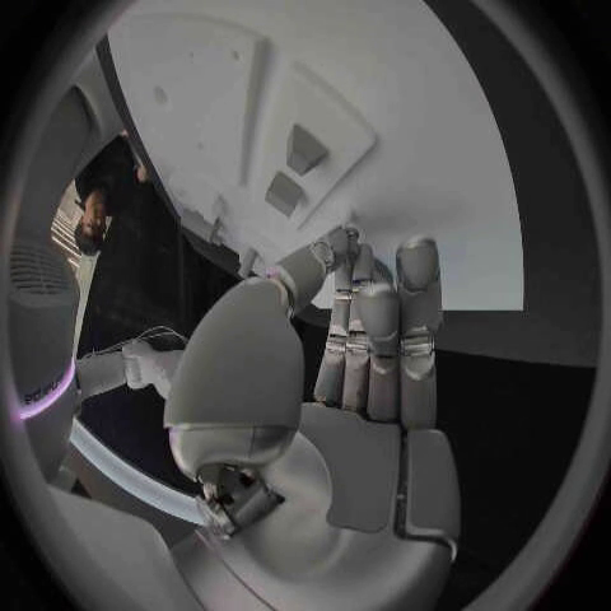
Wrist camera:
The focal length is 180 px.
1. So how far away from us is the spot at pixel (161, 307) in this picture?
110.9 centimeters
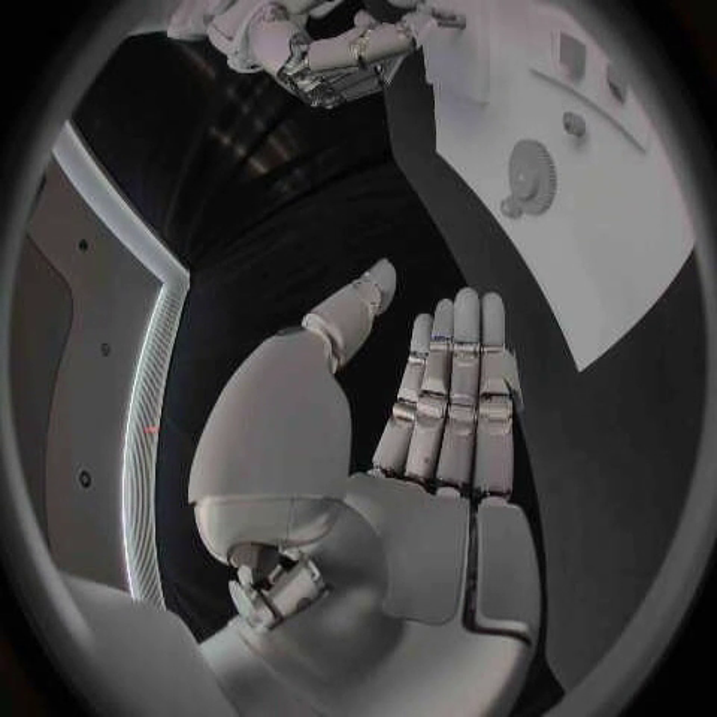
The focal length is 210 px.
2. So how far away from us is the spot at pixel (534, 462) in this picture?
24.6 centimeters
